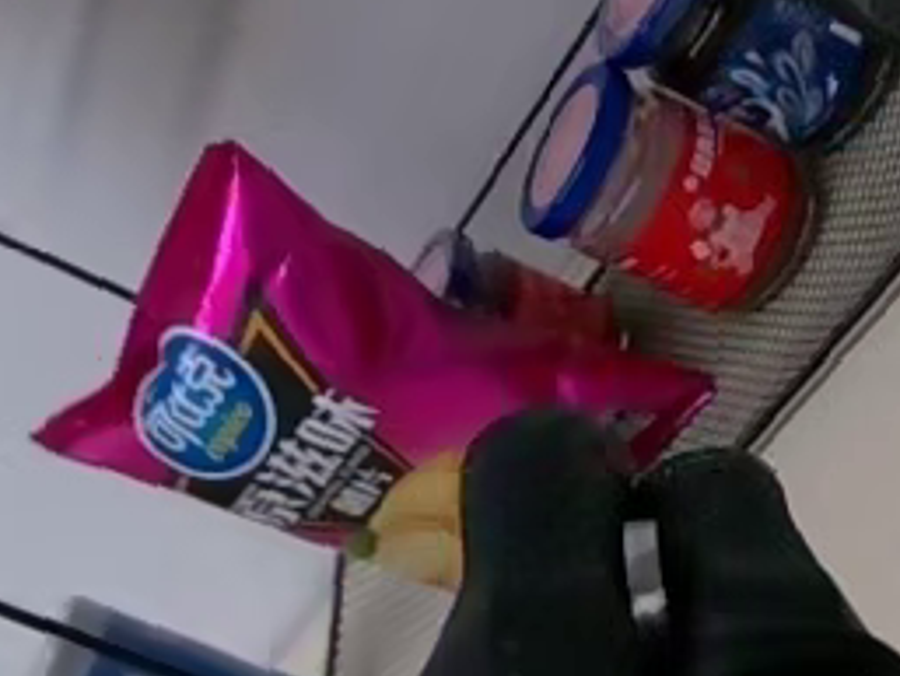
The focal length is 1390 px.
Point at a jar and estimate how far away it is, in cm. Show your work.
Position in the image: (646, 180)
Edge pixels: (545, 137), (797, 251)
Apparent size = √((797 - 545)² + (251 - 137)²) = 277 px
True size ≈ 9.3 cm
Depth = focal length × true size / apparent size = 1390 × 9.3 / 277 = 46.7 cm
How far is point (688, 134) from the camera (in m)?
0.444
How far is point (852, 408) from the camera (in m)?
0.394
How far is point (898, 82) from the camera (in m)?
0.445
